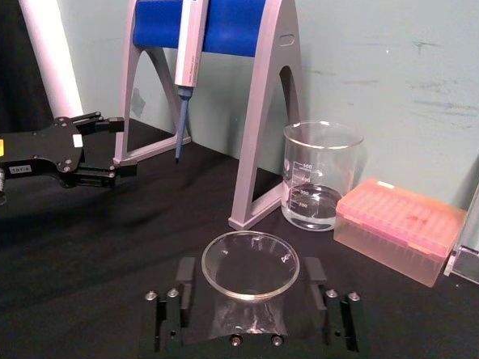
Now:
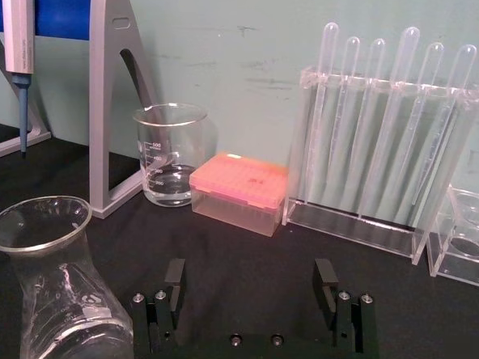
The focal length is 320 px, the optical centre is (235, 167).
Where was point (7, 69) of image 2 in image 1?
[176, 82]
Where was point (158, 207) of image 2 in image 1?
[295, 228]
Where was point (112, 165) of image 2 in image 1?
hidden
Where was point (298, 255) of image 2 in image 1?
[472, 320]
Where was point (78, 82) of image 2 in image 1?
[223, 93]
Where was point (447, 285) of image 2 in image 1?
out of view
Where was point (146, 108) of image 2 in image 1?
[294, 125]
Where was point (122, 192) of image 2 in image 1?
[261, 208]
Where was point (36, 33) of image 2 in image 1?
[203, 49]
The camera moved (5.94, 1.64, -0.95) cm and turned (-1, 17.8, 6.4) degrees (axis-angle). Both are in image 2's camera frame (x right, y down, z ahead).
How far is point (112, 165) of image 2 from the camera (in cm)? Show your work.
Same point in image 1: hidden, so can't triangulate
Estimated depth ≈ 51.8 cm
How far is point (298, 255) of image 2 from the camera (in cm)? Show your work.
Same point in image 1: (472, 320)
Lens distortion: small
Without the rotation = (472, 320) rotated by (1, -17.8, -6.4) degrees = (355, 272)
Parallax in x = 355 − 298 = 57 px
Pixels from centre = 355 − 235 = 120 px
Depth = (focal length × move right − pixels from centre × move ahead) ÷ parallax = (320 × 5.94 − 120 × (-0.95)) ÷ 57 = (1900.8 − (-114)) ÷ 57 = 2014.8 ÷ 57 = 35.3 cm
